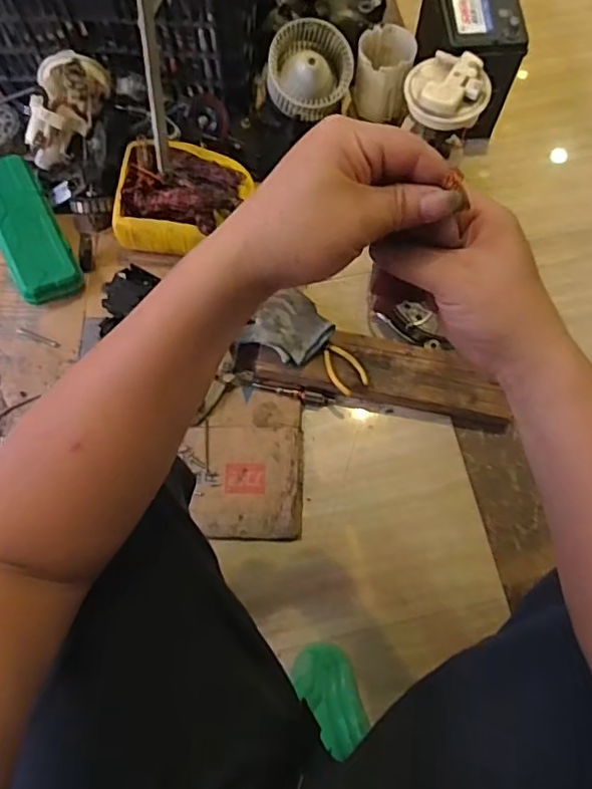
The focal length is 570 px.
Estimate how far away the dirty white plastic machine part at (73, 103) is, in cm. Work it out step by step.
Edge pixels: (96, 61), (35, 165)
Physical span across the view ≈ 21.2 cm
Apparent span = √((96 − 35)² + (165 − 61)²) = 121 px
Distance = focal length × physical span / apparent span = 570 × 21.2 / 121 = 99.9 cm
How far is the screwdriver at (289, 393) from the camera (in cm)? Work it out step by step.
Edge pixels: (252, 385), (333, 403)
Physical span across the view ≈ 13.5 cm
Apparent span = √((333 − 252)² + (403 − 385)²) = 83 px
Distance = focal length × physical span / apparent span = 570 × 13.5 / 83 = 92.7 cm
